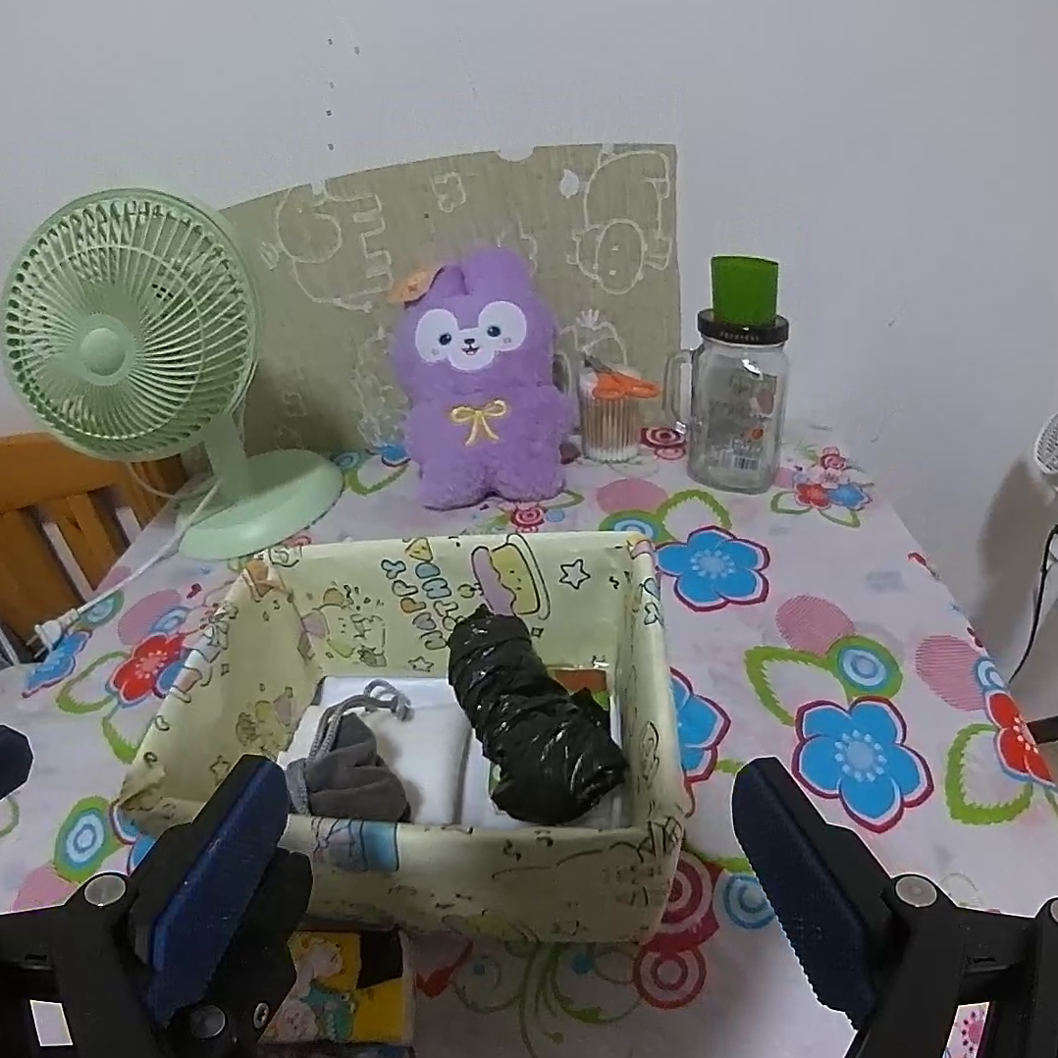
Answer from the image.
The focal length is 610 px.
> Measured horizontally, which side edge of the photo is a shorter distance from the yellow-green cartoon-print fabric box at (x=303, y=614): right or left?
Left.
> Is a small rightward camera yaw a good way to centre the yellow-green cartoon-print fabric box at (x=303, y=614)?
No.
